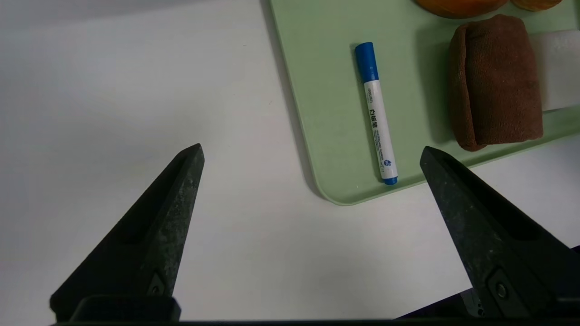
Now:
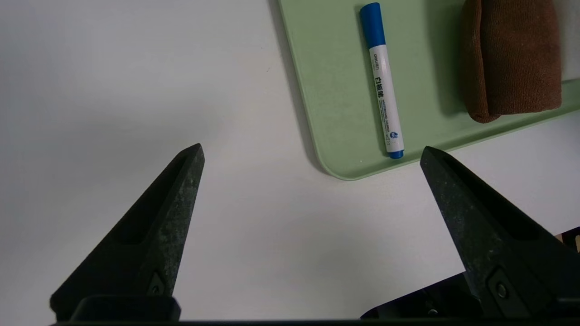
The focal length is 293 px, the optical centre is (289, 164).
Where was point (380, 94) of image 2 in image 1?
[374, 125]
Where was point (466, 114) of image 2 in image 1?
[456, 143]
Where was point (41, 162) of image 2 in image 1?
[60, 189]
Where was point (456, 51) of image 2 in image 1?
[446, 83]
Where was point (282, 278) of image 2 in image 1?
[282, 299]
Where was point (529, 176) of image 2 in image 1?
[519, 200]
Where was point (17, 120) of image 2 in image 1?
[40, 150]
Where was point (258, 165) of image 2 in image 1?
[260, 191]
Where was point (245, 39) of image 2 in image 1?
[249, 75]
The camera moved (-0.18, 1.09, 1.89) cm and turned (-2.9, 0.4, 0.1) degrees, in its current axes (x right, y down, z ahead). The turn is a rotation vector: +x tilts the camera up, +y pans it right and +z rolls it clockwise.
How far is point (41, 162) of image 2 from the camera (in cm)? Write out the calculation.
Same point in image 1: (60, 189)
Lens distortion: small
Without the rotation = (60, 189) rotated by (2.9, -0.4, -0.1) degrees = (57, 175)
Shift in x = 57 - 41 = 16 px
Pixels from centre = 57 - 289 = -232 px
Depth = (focal length · move right - pixels from centre · move ahead) / shift = (293 · (-0.18) - (-232) · 1.89) / 16 = (-52.74 - (-438.48)) / 16 = 385.74 / 16 = 24.1 cm
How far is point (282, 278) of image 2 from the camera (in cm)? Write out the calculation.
Same point in image 1: (282, 299)
Lens distortion: small
Without the rotation = (282, 299) rotated by (2.9, -0.4, -0.1) degrees = (280, 281)
Shift in y = 281 - 278 = 3 px, too small to triangulate
Depth ≈ 28.1 cm
